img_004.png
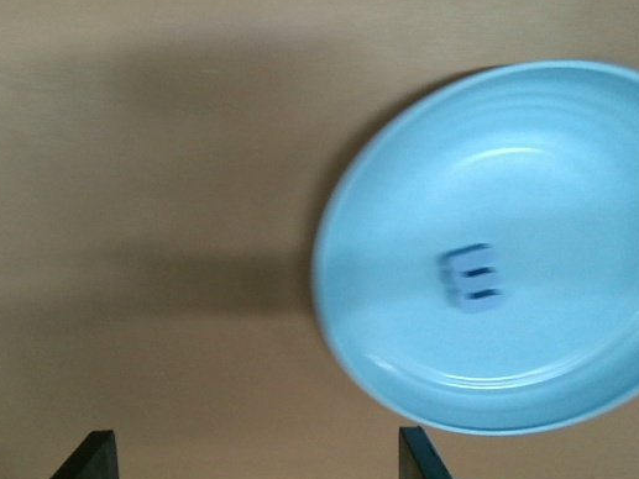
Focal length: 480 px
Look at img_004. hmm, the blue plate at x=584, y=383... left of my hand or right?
right
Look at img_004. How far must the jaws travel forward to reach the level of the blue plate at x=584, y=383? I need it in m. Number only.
0.096
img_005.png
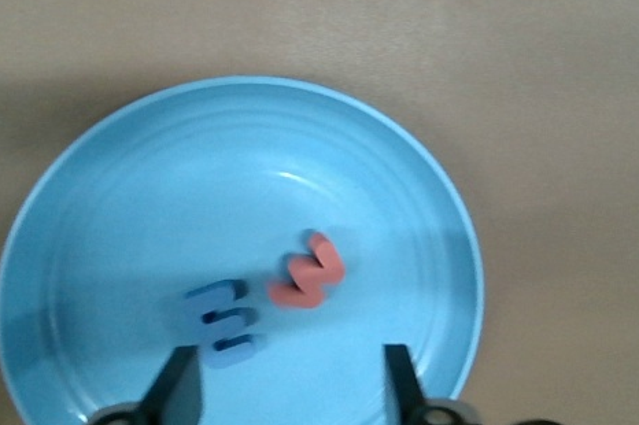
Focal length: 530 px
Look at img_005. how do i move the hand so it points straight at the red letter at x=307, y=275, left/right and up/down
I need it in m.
0.003 right and 0.008 up
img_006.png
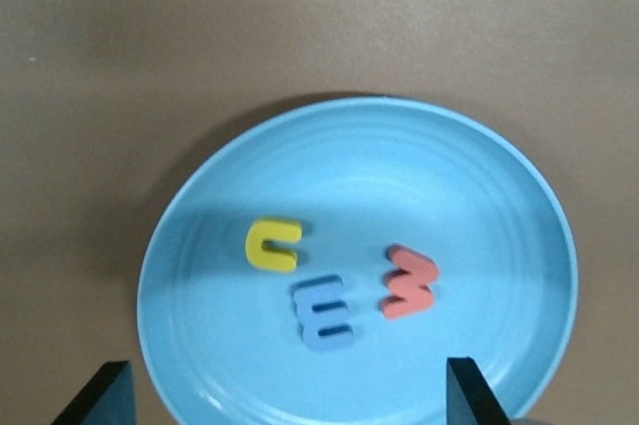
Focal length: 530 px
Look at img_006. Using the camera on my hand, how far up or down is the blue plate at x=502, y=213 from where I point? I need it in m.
0.032 up
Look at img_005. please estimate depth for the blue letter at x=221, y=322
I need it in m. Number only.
0.230
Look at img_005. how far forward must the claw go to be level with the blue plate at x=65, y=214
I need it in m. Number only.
0.049
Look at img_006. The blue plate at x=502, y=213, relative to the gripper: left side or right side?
right
